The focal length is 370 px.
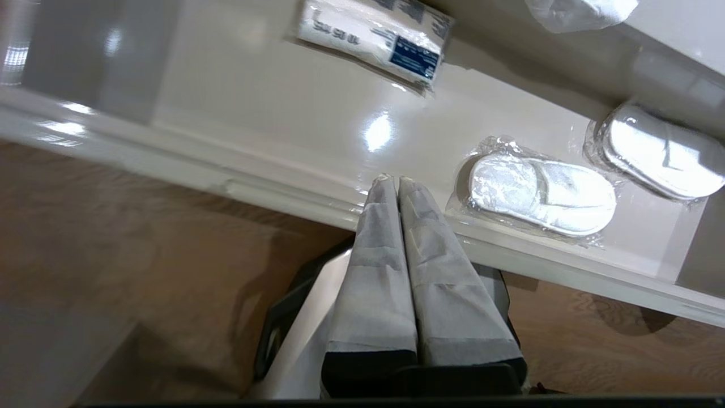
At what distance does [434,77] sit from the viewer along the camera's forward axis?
1.614 feet

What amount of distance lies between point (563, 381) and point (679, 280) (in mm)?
641

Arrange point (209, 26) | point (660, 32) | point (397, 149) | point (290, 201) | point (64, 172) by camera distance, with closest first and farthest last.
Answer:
1. point (290, 201)
2. point (660, 32)
3. point (209, 26)
4. point (397, 149)
5. point (64, 172)

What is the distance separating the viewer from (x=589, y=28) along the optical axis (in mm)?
375

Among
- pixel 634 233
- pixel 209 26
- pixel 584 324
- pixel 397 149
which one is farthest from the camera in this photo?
pixel 584 324

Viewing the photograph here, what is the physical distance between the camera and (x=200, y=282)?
85.5cm

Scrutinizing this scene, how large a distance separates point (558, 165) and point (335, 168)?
0.354 meters

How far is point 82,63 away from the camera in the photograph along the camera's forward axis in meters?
0.375

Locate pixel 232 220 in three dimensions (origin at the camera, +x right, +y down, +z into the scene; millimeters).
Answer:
(-305, 27, 859)

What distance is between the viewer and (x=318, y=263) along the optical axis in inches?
27.85

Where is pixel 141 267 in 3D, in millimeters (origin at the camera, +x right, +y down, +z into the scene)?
(-495, 130, 818)

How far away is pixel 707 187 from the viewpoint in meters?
0.636

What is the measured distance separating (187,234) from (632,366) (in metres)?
1.486

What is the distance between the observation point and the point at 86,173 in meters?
0.768

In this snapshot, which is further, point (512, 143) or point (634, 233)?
point (634, 233)

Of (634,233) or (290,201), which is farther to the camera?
(634,233)

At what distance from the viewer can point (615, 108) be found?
0.603m

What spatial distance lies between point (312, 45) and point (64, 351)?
681 millimetres

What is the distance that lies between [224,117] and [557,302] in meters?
1.105

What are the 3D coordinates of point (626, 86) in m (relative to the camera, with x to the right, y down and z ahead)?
(0.387, -0.179, 0.533)

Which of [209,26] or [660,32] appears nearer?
[660,32]

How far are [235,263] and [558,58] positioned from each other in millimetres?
762

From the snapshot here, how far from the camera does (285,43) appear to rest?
469 millimetres
